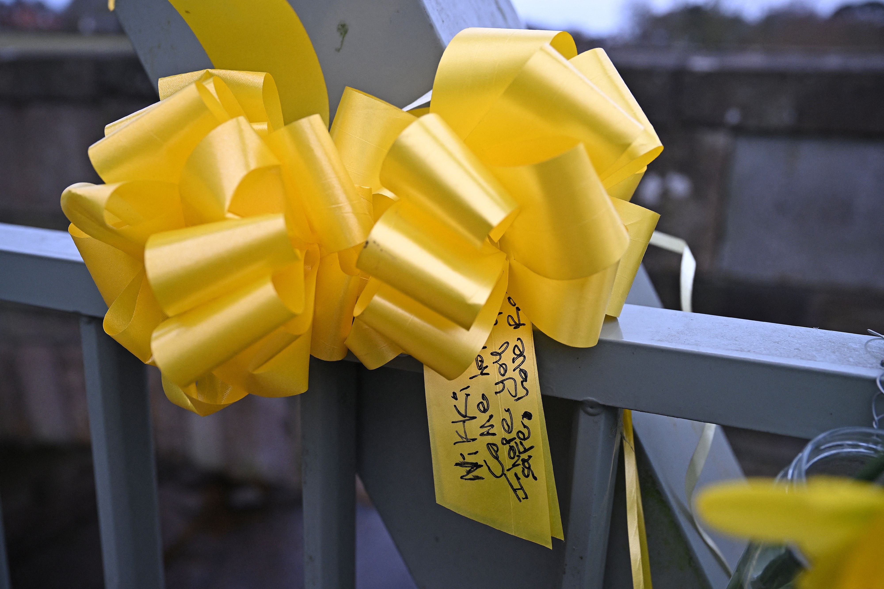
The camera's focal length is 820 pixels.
I'd like the distance from the camera to the large yellow bow at 367,218. Answer: Its depth is about 38.4 centimetres.
Using depth, how far is the handwritten note on ribbon at 496,435 from the large yellow bow at 367,218? Answer: They're about 12.2 centimetres apart.
Distance from pixel 110,489 to pixel 625,476? Answer: 33.2 centimetres or so.
Along the viewing direction, how far away is the handwritten note on ribbon at 496,435? Answer: About 40.0 centimetres.
Okay, pixel 625,476 versus pixel 110,489: which one's closer to the camera? Answer: It looks like pixel 625,476 is nearer.
Need depth of pixel 523,450 from the camera. Answer: 39.6 centimetres from the camera.
does pixel 383,129 exceed 20 centimetres in distance from the camera Answer: Yes.
